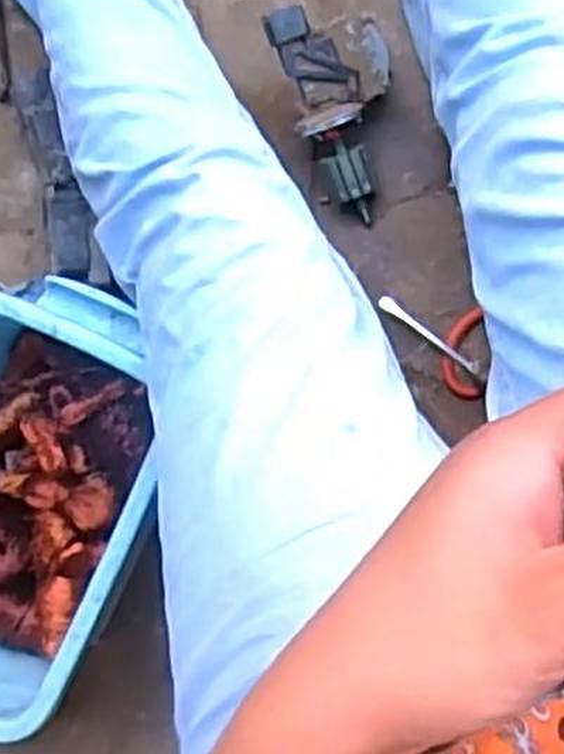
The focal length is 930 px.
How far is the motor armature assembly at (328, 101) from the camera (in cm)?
72.3
